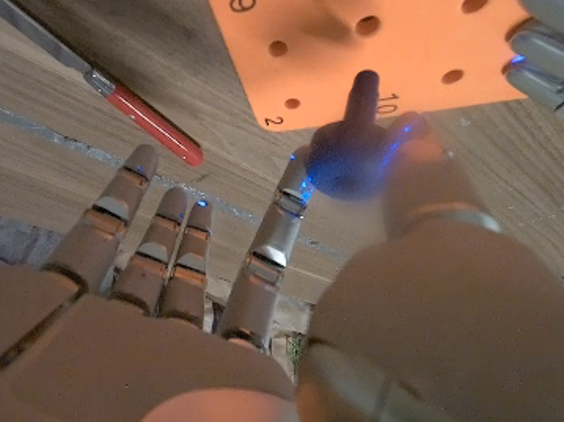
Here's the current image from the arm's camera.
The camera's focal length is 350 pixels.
i need the depth for the red-handled knife @ (153, 127)
Answer in mm. 227 mm.
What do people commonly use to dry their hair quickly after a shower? A hair dryer
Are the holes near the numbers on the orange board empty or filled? Empty
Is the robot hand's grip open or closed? The thumb and index finger are closed around a dark object.
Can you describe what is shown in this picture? A robotic hand holds a dark peg-shaped object near an orange board with numbers and holes, with a red-handled tool lying on a wooden surface.
